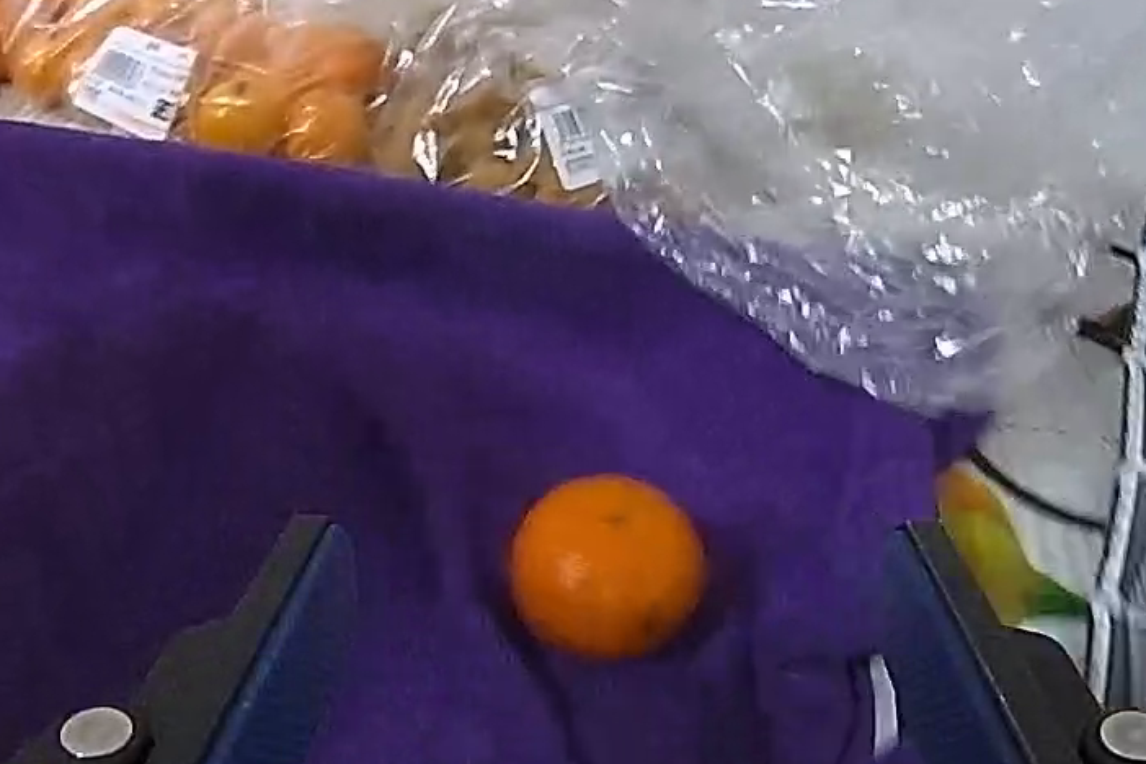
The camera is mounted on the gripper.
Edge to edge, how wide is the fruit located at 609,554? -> It measures about 1.7 inches.
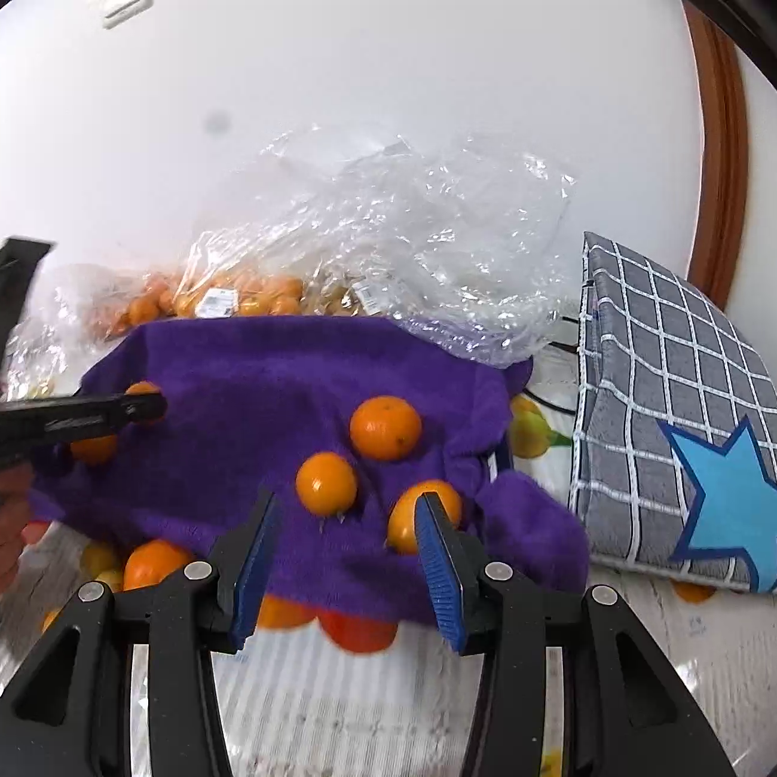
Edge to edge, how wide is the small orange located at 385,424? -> It measures about 1.7 inches.
